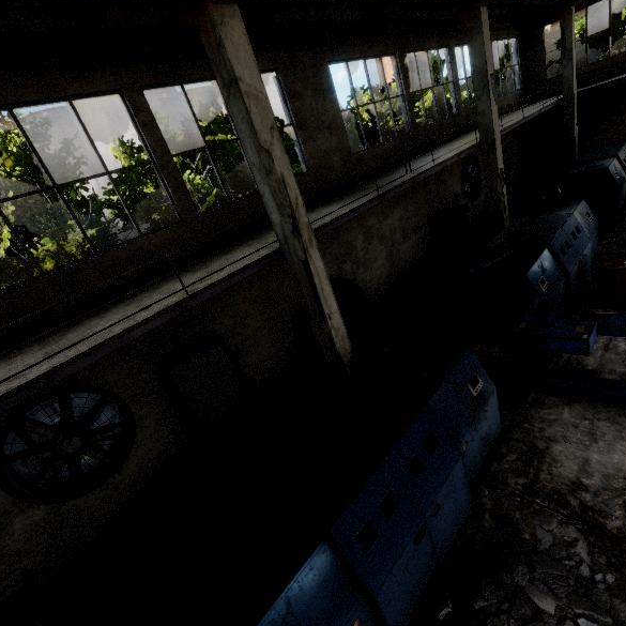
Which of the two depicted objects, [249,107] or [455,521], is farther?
[249,107]

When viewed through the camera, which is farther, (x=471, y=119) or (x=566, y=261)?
(x=471, y=119)

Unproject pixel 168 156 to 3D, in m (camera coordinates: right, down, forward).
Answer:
(-3.05, -3.32, 7.24)

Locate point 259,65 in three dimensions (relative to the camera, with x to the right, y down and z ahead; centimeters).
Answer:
(-132, -614, 845)

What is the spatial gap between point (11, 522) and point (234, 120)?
787 cm

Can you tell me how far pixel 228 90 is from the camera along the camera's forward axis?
516 centimetres

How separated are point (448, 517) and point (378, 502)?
142 cm

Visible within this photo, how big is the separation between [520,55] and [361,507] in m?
25.2

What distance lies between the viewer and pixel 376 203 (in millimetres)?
8182

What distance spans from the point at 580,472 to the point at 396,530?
126 inches

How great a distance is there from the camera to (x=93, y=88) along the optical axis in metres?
6.28

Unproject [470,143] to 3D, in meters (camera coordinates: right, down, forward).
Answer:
(5.29, -5.69, 11.40)

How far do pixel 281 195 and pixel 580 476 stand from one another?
625cm

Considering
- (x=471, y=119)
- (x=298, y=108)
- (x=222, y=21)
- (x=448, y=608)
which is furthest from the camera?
(x=471, y=119)

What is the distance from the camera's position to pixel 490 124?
35.2ft

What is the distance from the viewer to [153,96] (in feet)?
221

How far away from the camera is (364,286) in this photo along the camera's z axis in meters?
11.8

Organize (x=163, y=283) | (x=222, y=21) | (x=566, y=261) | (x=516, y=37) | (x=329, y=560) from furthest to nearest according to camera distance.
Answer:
(x=516, y=37)
(x=566, y=261)
(x=163, y=283)
(x=222, y=21)
(x=329, y=560)

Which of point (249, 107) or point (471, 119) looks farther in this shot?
point (471, 119)

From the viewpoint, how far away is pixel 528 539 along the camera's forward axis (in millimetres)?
4527

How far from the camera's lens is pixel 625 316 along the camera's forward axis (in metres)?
5.31

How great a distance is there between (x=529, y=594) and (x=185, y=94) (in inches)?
394

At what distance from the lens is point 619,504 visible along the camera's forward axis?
14.9ft
